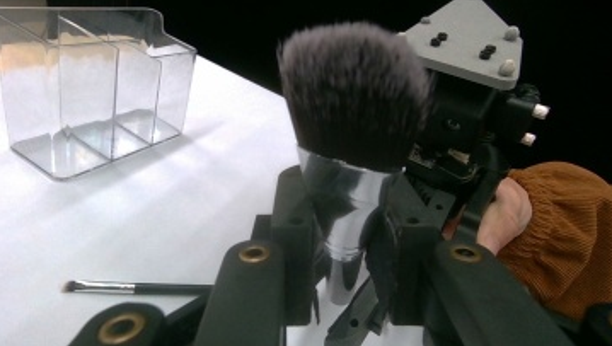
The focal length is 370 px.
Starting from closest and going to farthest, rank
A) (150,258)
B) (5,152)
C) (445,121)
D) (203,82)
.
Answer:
(445,121) < (150,258) < (5,152) < (203,82)

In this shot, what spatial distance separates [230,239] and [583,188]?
9.57 inches

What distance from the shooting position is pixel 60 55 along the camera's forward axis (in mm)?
210

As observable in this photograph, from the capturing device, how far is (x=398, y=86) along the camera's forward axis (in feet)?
0.211

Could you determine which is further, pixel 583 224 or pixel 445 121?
pixel 583 224

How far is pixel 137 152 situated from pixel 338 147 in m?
0.284

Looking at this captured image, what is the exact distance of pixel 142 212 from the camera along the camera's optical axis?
0.854 feet

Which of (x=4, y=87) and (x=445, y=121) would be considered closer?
(x=445, y=121)

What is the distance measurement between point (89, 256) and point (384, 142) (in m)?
0.215

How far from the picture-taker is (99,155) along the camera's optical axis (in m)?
0.276

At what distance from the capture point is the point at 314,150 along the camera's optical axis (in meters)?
0.074

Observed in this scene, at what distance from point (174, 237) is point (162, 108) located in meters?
0.120

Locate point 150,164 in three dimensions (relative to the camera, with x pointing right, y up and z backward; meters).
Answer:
(-0.129, 0.007, -0.306)

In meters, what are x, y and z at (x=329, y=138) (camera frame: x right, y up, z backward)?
(0.005, 0.007, -0.071)

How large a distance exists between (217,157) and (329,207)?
0.904 feet

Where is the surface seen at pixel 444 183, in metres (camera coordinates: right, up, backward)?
(0.068, -0.005, -0.183)

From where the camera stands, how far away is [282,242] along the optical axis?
0.252ft

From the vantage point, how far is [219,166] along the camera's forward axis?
33.6cm

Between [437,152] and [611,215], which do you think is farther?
[611,215]

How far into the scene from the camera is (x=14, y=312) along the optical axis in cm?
18.0

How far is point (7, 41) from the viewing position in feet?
0.722

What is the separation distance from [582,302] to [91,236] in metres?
0.326

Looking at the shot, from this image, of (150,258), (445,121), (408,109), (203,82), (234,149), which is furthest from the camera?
(203,82)
